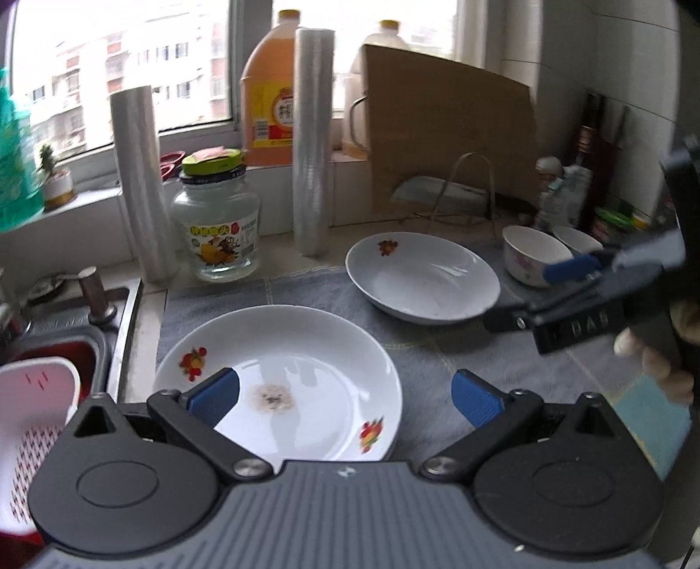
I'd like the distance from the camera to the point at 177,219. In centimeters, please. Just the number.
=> 33.4
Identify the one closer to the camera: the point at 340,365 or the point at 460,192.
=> point at 340,365
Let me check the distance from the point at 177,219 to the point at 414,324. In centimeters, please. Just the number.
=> 29.2
